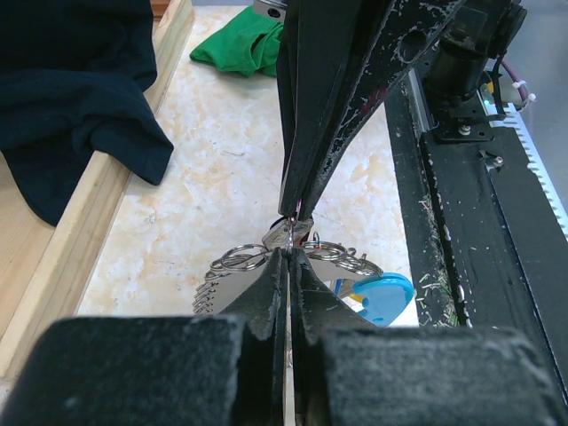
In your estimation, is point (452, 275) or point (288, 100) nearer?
point (288, 100)

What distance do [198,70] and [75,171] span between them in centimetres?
23.2

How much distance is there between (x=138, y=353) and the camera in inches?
1.29

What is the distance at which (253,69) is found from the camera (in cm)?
45.5

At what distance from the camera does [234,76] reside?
1.625ft

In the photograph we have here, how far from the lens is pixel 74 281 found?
0.306m

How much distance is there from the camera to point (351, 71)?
0.370 ft

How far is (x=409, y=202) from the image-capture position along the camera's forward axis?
387mm

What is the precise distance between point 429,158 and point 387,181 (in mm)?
63

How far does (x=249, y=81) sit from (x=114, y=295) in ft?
1.085

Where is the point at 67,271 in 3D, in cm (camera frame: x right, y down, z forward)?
(-19.1, 5.0, 29.6)

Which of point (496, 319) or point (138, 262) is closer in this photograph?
point (496, 319)

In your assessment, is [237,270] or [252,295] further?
[237,270]

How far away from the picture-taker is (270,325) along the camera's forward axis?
0.073 m

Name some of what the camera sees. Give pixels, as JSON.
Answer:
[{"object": "keyring", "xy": [232, 263]}]

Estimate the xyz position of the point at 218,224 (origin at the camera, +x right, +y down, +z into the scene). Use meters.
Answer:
(-0.072, 0.011, 0.361)

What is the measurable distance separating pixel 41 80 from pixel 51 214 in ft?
0.430

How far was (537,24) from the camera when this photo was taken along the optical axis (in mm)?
556
